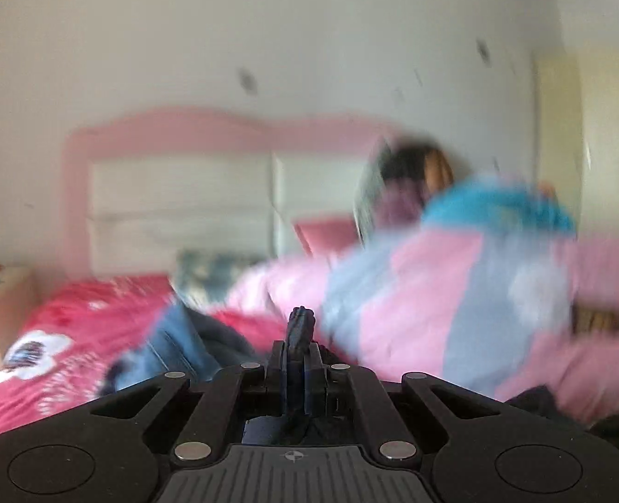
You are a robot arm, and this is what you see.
Along the camera's viewing axis, the point at (56, 408) is four hundred eight millimetres out.
Along the camera's viewing axis, the point at (265, 341) is seven hundred nine millimetres out.
Along the camera's viewing axis, the point at (125, 196) is nine hundred eighty-five millimetres out.
Along the camera's viewing axis, the point at (152, 309) is seven hundred eighty-six millimetres out.
Along the camera's viewing axis, the point at (135, 273) is one thousand nineteen millimetres out.
